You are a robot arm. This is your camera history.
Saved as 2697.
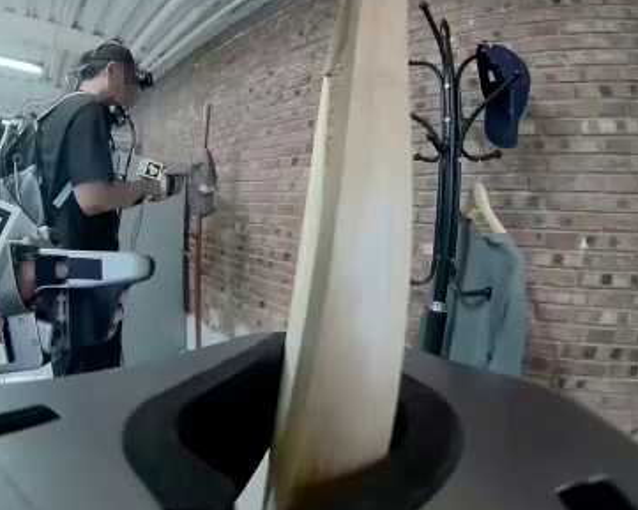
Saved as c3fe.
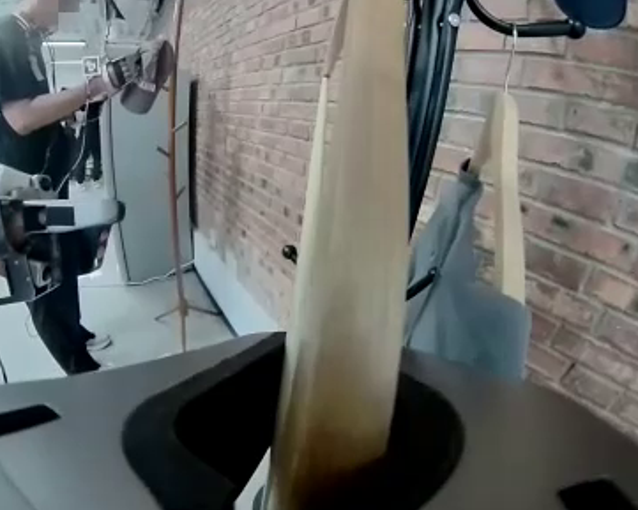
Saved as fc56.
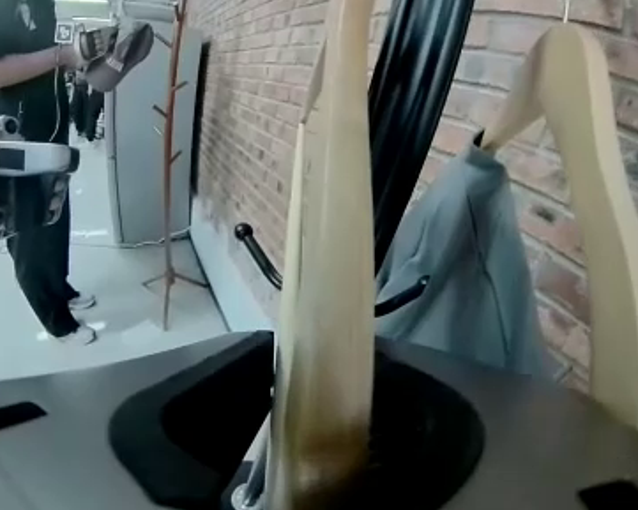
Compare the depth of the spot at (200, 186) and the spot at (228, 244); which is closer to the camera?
spot at (228, 244)
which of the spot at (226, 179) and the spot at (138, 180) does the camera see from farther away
spot at (138, 180)
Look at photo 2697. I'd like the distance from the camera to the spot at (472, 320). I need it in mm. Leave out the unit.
595
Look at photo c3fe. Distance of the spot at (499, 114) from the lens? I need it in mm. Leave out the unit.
173
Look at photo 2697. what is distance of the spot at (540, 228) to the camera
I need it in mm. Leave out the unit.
717
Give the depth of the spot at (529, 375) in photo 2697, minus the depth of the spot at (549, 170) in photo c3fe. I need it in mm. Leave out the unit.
442
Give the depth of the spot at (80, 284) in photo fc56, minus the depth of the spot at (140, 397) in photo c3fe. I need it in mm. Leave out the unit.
1235
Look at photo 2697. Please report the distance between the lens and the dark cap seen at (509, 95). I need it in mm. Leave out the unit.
513
